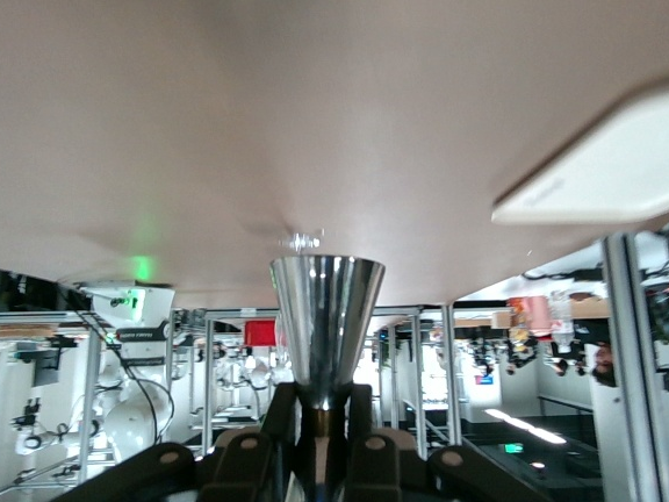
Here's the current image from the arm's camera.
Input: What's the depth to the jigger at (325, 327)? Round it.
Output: Around 14 centimeters
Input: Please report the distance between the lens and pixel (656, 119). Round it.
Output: Around 34 centimeters
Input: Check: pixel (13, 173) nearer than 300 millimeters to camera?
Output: No
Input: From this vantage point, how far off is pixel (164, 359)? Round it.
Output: Around 121 centimeters
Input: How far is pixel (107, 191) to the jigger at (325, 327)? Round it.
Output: Around 44 centimeters
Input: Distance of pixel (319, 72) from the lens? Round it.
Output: Around 29 centimeters
